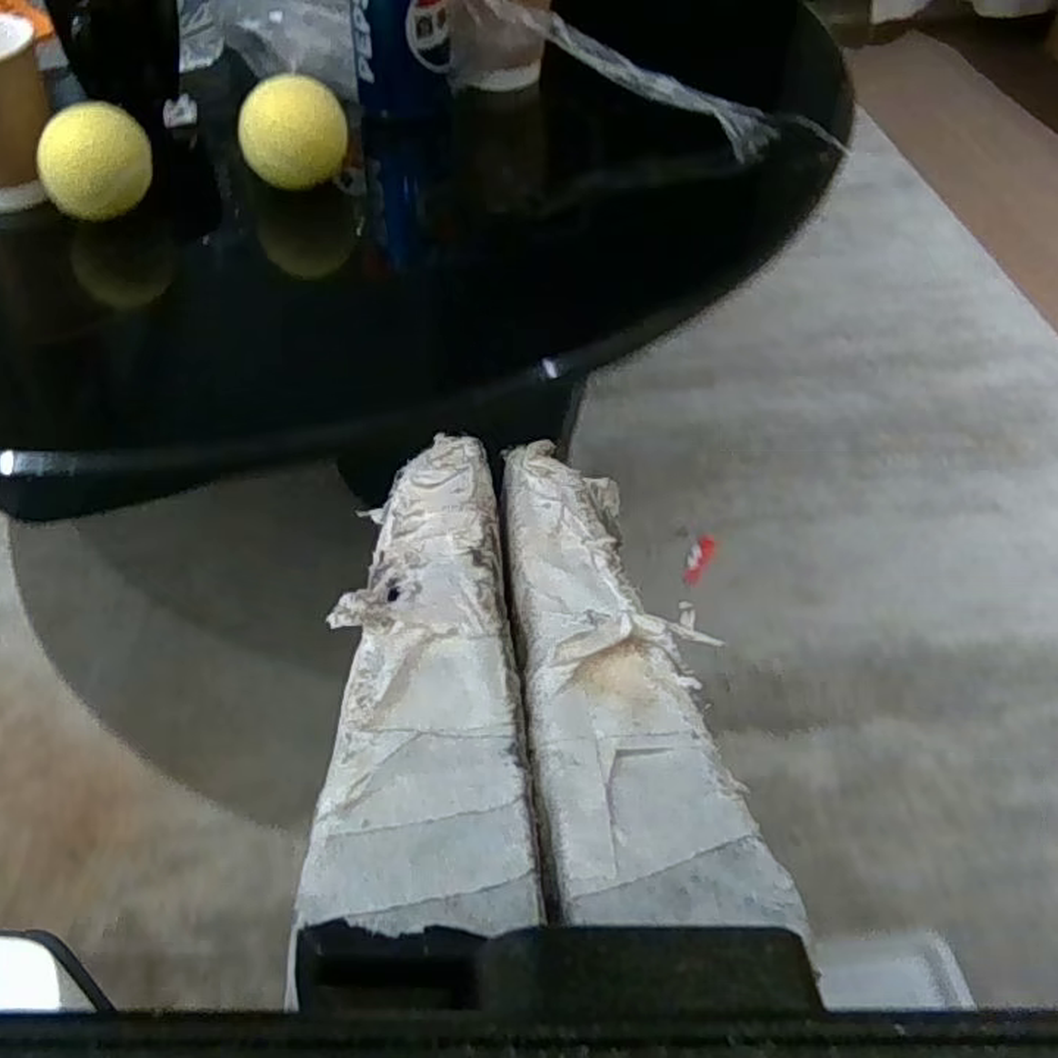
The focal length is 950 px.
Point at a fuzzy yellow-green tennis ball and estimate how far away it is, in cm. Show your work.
Position in the image: (294, 134)
Opposite edges: (238, 132), (347, 132)
Size in pixels = 347 - 238 = 109 px
Real size ≈ 6.5 cm
Distance from the camera = focal length × real size / size in pixels = 950 × 6.5 / 109 = 56.7 cm
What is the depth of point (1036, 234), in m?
1.288
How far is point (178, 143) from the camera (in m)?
0.659
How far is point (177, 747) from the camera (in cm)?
82.0
